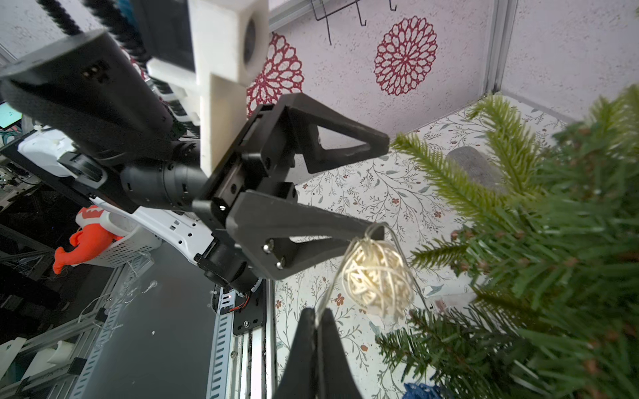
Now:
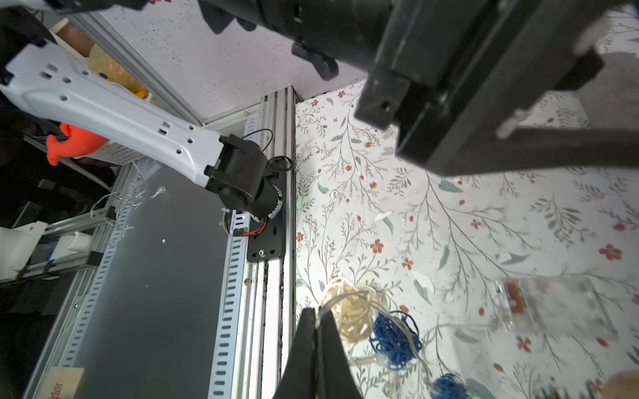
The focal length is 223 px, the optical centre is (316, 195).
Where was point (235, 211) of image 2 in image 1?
[222, 291]
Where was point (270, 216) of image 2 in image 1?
[252, 290]
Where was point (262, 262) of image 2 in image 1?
[246, 334]
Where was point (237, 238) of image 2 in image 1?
[224, 316]
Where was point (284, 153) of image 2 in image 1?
hidden
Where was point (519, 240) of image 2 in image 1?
[435, 274]
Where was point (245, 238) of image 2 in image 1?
[231, 314]
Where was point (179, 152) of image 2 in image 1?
[180, 242]
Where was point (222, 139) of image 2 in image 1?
[214, 230]
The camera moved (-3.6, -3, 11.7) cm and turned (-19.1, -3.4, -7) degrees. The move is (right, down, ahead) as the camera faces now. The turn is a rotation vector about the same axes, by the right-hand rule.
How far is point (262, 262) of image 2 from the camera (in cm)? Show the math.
Same point in image 1: (246, 334)
Lens distortion: small, but non-square pixels can throw off triangulation
Depth by eye ≈ 38.7 cm
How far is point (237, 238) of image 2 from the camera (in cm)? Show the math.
Same point in image 1: (224, 316)
Lens distortion: small, but non-square pixels can throw off triangulation
Depth by eye ≈ 42.7 cm
